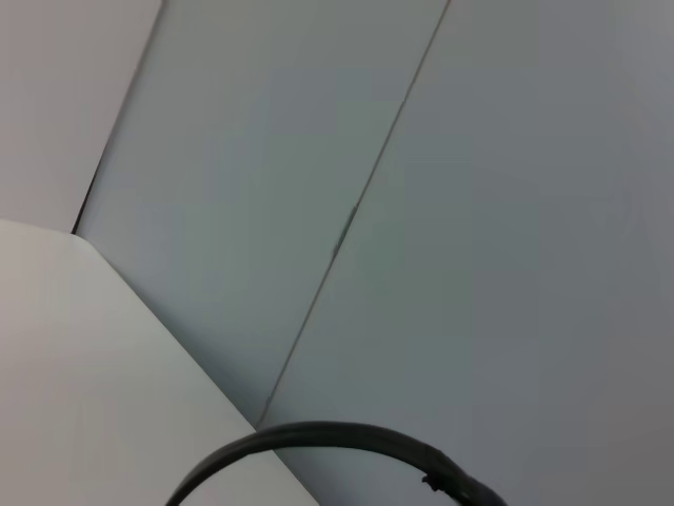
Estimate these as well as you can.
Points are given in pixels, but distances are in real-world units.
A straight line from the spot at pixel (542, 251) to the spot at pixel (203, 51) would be 44.2 centimeters long.
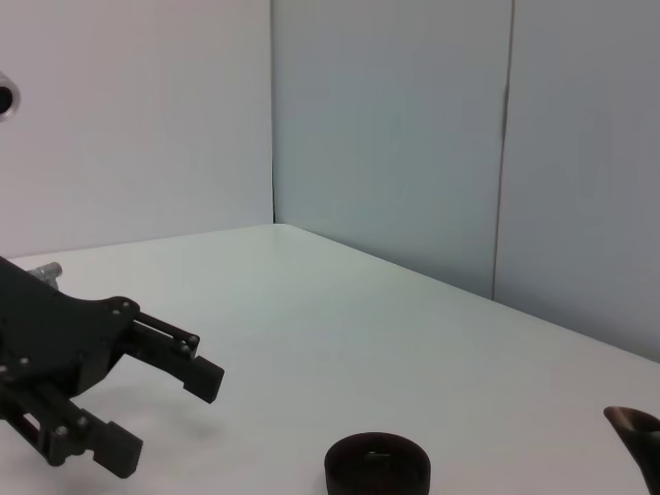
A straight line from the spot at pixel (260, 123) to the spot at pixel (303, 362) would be 48.3 centimeters long.
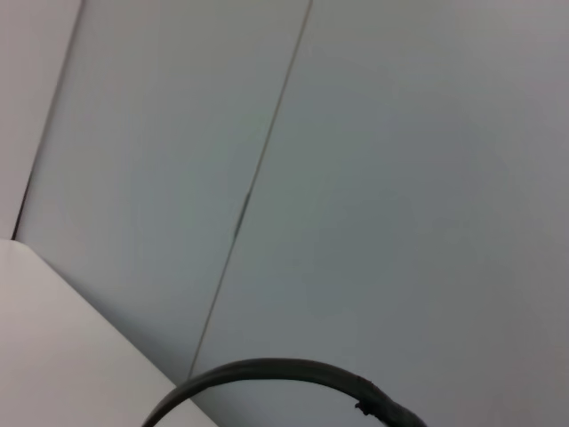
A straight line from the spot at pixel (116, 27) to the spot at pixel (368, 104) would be 38.6 centimeters long.
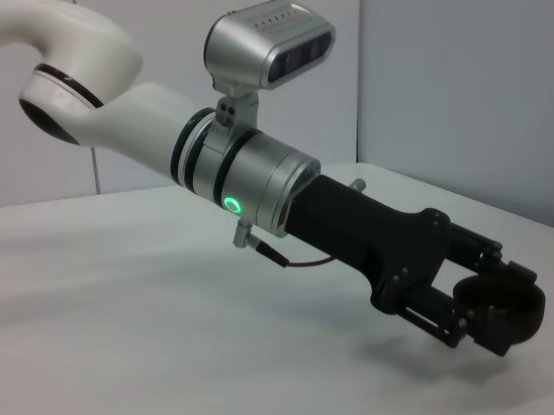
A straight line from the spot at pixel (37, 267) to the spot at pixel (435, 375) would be 38.3 centimeters long.
